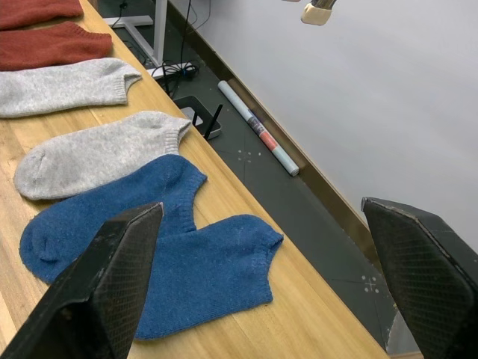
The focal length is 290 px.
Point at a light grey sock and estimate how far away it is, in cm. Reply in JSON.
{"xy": [72, 164], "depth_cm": 28.7}
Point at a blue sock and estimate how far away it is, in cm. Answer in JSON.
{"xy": [210, 272], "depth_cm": 27.5}
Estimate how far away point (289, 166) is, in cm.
122.0
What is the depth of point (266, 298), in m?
0.28
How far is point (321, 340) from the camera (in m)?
0.27
